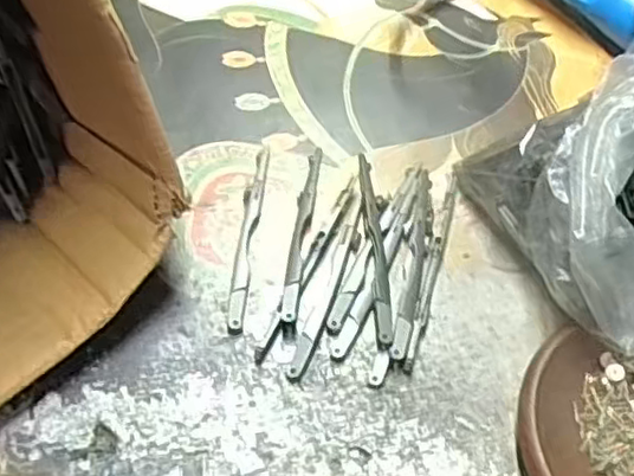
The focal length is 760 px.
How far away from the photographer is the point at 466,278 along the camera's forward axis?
347 mm

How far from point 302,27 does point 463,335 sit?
20.6cm

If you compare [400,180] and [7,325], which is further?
[400,180]

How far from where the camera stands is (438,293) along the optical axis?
1.121 ft

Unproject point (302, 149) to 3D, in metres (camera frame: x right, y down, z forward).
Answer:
(-0.007, -0.044, 0.385)

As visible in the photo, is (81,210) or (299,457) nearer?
(299,457)

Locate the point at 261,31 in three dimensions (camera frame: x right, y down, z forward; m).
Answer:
(-0.031, -0.117, 0.434)

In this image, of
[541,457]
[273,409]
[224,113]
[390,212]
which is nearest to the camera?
[541,457]

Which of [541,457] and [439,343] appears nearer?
[541,457]

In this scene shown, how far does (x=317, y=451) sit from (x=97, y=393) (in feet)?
0.301

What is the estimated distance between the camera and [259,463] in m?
0.299

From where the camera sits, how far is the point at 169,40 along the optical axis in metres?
0.426

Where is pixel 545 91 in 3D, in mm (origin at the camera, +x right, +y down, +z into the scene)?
(125, -80, 412)

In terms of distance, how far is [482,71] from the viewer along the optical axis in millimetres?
419

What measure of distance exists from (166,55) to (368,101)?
0.373 feet

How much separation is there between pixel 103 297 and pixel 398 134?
17.1cm

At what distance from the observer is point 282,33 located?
1.420ft

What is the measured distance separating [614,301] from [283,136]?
7.22 inches

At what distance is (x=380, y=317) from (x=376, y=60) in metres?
0.164

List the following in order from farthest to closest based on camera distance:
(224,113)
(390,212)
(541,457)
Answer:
(224,113)
(390,212)
(541,457)

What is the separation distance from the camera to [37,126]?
336 mm

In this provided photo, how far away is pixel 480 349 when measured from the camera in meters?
0.326

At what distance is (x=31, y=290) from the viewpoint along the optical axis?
31.9 centimetres
